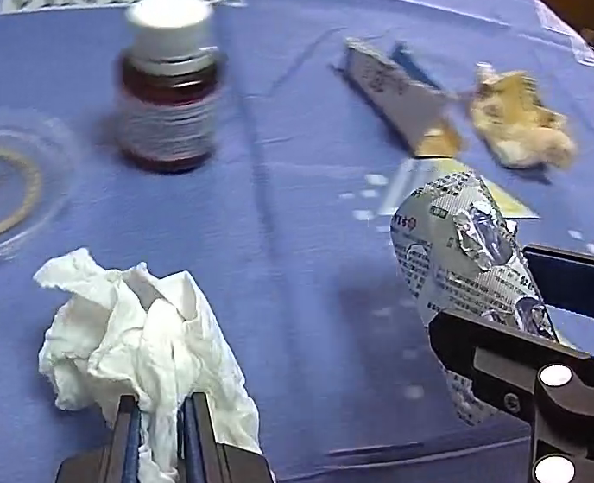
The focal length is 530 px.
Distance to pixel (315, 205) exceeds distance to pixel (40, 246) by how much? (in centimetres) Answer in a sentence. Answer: It's 4.6 cm farther away.
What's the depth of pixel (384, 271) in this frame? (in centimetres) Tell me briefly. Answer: About 21.9 cm from the camera.
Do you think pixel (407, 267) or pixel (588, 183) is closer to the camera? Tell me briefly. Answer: Closer: pixel (407, 267)
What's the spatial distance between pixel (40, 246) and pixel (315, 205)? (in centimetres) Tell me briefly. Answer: roughly 11.7 cm
